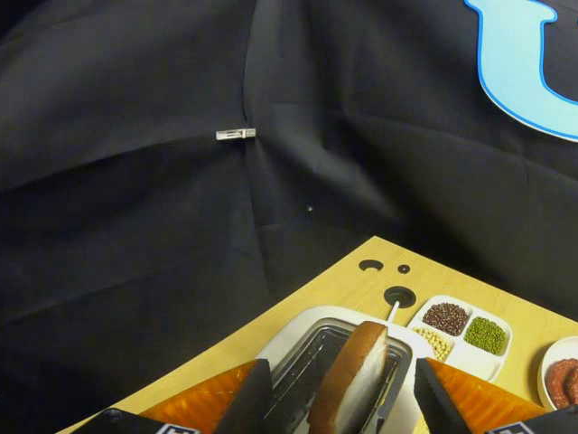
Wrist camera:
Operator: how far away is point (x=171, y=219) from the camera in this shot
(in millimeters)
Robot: 644 mm
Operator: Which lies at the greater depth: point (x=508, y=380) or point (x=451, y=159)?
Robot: point (x=451, y=159)
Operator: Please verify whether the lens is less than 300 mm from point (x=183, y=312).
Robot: no
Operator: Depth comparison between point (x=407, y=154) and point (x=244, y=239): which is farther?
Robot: point (x=244, y=239)
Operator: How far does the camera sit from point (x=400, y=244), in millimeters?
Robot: 625 mm
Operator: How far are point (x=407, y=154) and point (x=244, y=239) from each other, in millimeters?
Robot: 472 mm
